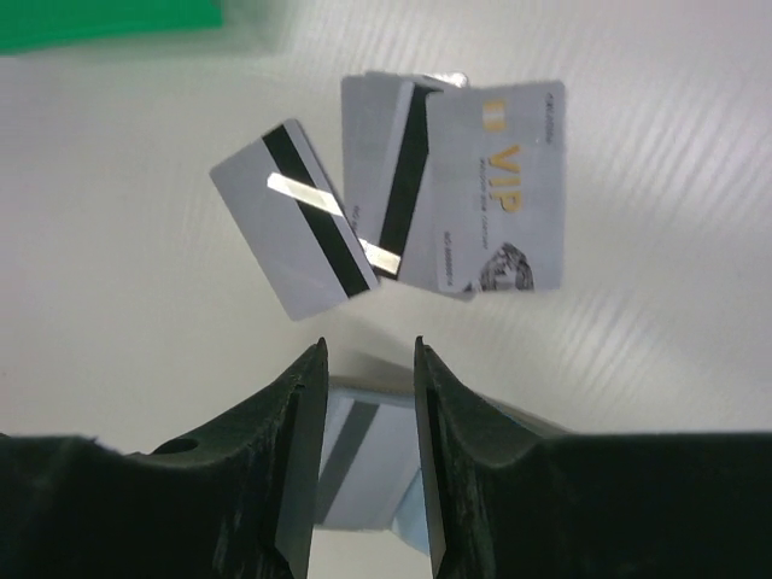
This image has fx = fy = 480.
Q1. Is the whitish credit card at <497, 139> more than 1.4 inches in width?
(1) No
(2) Yes
A1. 2

Q2. How long is the whitish credit card at <497, 139> from one end to the other?
(1) 2.1 inches
(2) 3.3 inches
(3) 8.5 inches
(4) 5.3 inches
A2. 2

Q3. The whitish credit card at <497, 139> — depth?
(1) 15.4 inches
(2) 7.6 inches
A3. 2

